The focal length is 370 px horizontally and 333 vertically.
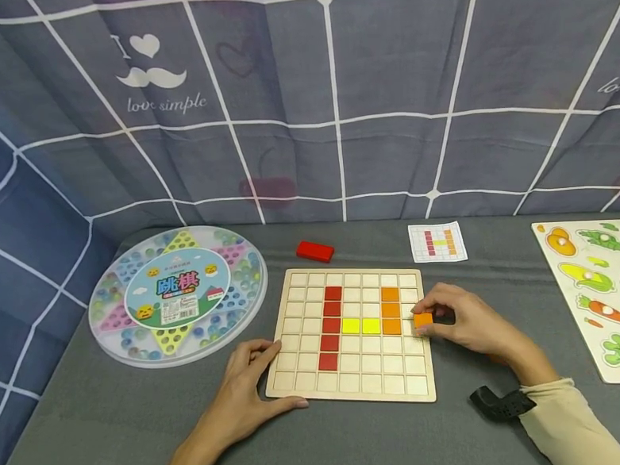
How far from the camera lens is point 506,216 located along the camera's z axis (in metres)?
0.652

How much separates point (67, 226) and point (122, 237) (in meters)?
0.102

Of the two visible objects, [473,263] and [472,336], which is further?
[473,263]

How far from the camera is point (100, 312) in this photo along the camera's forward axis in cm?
60.2

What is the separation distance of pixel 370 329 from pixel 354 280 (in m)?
0.096

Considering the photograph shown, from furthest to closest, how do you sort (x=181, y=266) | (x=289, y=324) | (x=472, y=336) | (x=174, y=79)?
1. (x=181, y=266)
2. (x=289, y=324)
3. (x=174, y=79)
4. (x=472, y=336)

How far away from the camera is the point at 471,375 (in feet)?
1.522

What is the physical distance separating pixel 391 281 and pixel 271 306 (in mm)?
195

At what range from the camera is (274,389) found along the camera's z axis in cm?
48.5

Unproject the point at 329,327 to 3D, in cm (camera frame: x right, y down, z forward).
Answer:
(2.9, 15.7, 53.9)

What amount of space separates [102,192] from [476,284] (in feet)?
2.119

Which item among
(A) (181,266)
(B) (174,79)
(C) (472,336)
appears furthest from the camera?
(A) (181,266)

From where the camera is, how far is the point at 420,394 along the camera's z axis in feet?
1.505

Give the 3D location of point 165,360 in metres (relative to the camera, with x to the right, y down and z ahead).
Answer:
(-0.205, 0.202, 0.531)

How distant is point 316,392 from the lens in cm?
47.9

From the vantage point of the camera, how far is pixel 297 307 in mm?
569

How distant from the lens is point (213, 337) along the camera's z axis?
54.6 cm

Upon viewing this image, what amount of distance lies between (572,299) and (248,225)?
0.564 meters

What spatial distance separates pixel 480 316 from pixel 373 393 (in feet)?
0.585

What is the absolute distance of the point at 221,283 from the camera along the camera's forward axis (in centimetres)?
60.5

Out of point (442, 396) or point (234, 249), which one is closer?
point (442, 396)

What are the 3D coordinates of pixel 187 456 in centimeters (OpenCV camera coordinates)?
(-13.3, 27.1, 40.2)

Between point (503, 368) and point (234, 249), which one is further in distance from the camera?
point (234, 249)
